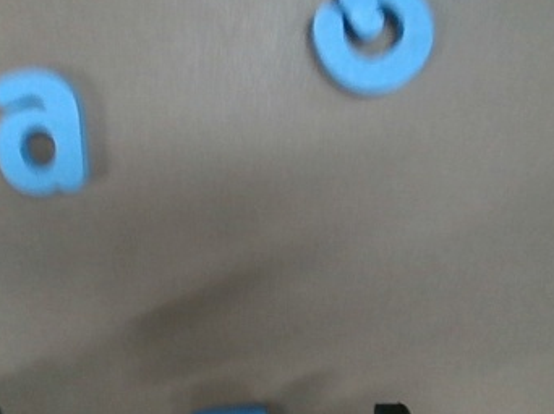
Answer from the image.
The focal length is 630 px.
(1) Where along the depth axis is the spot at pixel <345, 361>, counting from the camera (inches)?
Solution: 7.5 inches.
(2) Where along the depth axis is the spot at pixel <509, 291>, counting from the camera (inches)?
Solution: 7.6 inches.
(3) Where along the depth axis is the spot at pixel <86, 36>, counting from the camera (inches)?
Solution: 6.7 inches.
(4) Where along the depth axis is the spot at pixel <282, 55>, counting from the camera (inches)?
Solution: 6.9 inches.
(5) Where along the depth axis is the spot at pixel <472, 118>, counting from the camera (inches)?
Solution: 7.2 inches.
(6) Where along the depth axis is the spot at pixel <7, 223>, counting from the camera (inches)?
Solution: 6.9 inches.
